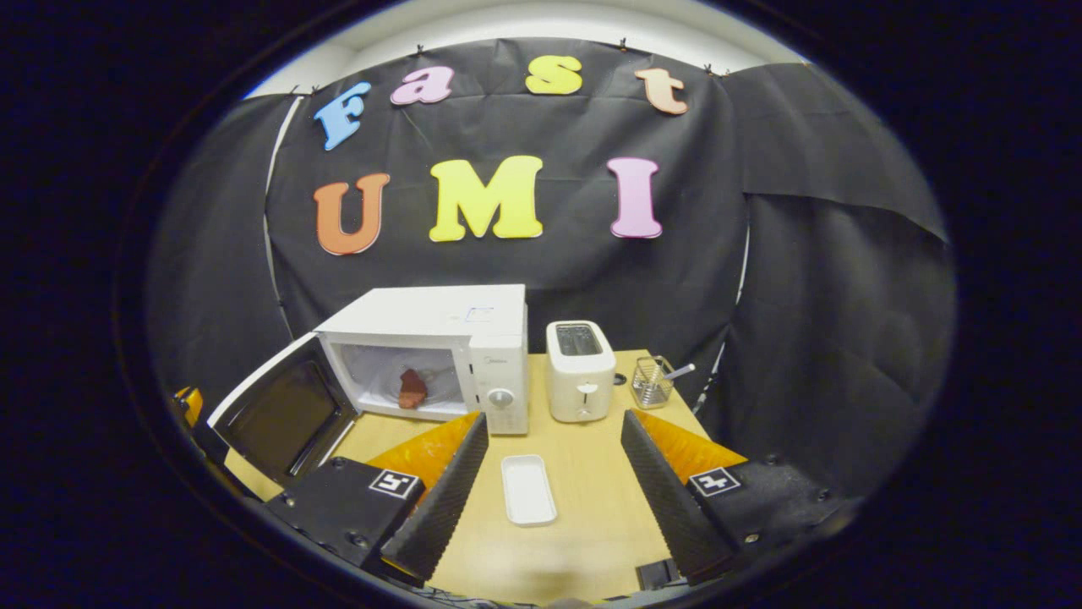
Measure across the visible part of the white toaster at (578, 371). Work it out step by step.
Real span ≈ 12.5 cm
Opposite edges: (547, 372), (614, 371)
Span in pixels = √((614 − 547)² + (372 − 371)²) = 67 px
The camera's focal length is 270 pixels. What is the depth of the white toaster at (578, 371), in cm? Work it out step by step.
Distance = focal length × real span / span in pixels = 270 × 12.5 / 67 = 50.4 cm
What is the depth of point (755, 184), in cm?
64.4
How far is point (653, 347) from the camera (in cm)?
94.8
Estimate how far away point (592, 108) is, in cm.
64.9
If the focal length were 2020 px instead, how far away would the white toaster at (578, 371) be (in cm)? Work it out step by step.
Distance = focal length × real span / span in pixels = 2020 × 12.5 / 67 = 376.9 cm
